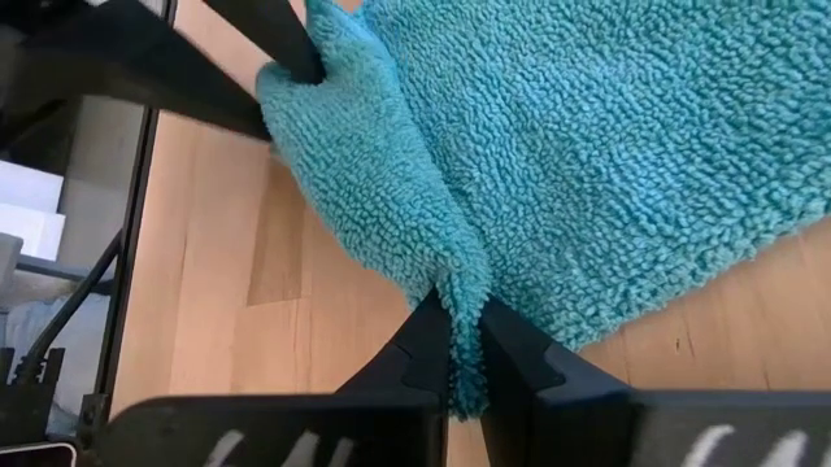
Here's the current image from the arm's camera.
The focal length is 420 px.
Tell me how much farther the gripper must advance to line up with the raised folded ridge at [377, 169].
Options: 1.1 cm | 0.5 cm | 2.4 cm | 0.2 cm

2.4 cm

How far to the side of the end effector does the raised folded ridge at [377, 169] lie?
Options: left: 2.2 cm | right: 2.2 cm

left: 2.2 cm

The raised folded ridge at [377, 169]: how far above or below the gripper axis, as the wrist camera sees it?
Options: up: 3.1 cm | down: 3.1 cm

up: 3.1 cm

